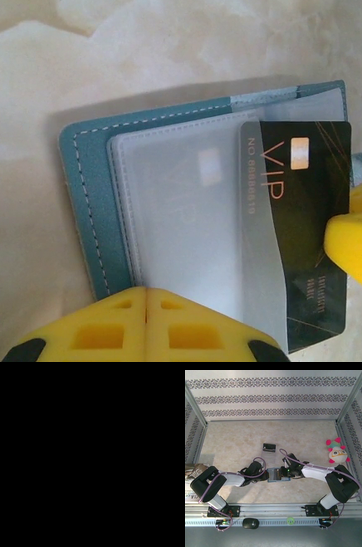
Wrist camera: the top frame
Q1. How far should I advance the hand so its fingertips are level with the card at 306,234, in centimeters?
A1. Roughly 2.9 centimeters ahead of the tips.

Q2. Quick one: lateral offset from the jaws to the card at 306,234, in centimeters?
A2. 5.8 centimeters to the right to line up with the card at 306,234.

